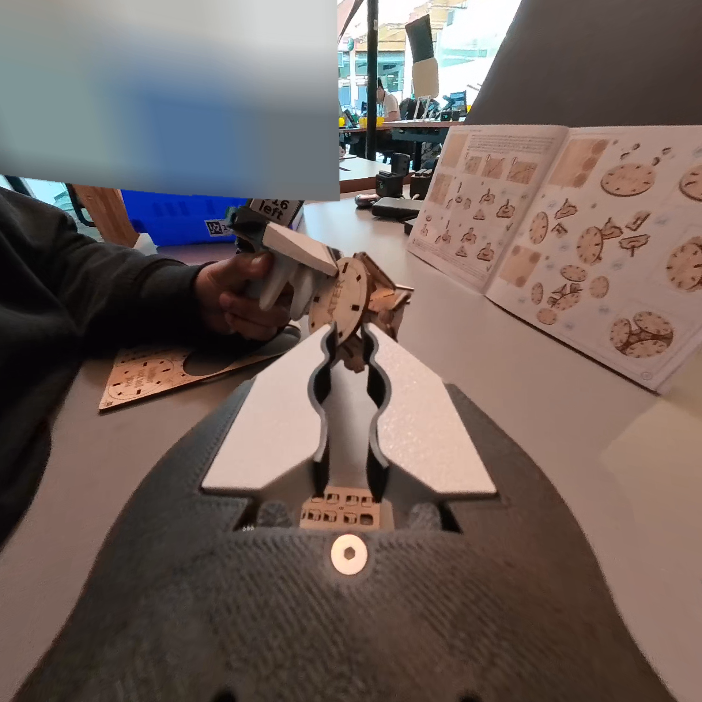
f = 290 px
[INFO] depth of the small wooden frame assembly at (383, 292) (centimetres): 15.9
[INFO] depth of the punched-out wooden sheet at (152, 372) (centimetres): 27.1
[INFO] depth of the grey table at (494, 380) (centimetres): 25.0
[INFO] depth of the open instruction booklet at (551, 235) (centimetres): 28.8
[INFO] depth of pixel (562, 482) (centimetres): 18.0
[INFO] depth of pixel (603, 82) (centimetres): 27.3
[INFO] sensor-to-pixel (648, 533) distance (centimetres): 15.7
